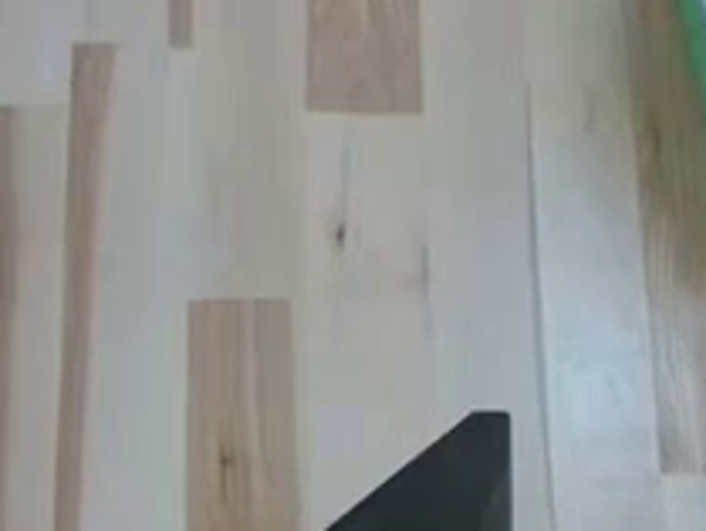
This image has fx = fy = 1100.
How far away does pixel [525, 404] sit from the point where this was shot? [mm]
approximately 417 mm

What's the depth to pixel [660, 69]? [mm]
approximately 454 mm

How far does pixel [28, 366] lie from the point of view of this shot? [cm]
approximately 41 cm

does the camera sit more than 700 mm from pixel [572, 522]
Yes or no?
no

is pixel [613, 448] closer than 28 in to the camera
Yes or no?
yes

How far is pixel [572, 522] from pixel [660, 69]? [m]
approximately 0.19 m

